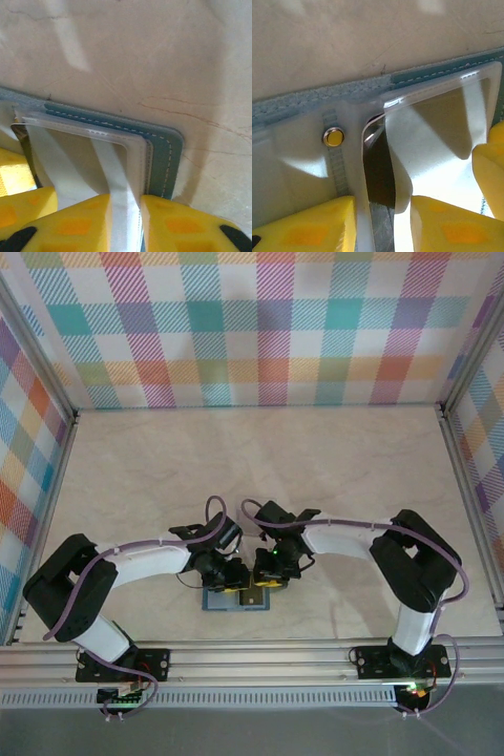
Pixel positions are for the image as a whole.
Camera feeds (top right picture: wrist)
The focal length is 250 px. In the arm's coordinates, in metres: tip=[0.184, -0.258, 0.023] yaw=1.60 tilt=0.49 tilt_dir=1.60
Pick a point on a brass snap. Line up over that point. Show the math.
Brass snap: at (332, 137)
Spot straight below the gripper: (382, 208)
Offset right in the picture ≈ -0.015 m
Offset up in the picture ≈ 0.034 m
Picture right, in the arm's axes = (cos(yaw), sin(yaw)) = (cos(1.60), sin(1.60)) = (-0.029, 1.000)
Picture up, in the arm's axes = (-sin(yaw), cos(yaw)) = (-1.000, -0.029)
Move = offset right · picture right + offset up · picture up = -0.015 · (-0.029, 1.000) + 0.034 · (-1.000, -0.029) = (-0.034, -0.016) m
Target = tip + move = (0.184, -0.258) + (-0.034, -0.016) = (0.150, -0.274) m
Length of the move = √((-0.034)² + (-0.016)²) = 0.038 m
Lined up before the move (within 0.02 m)? 0.038 ≥ 0.02, so no
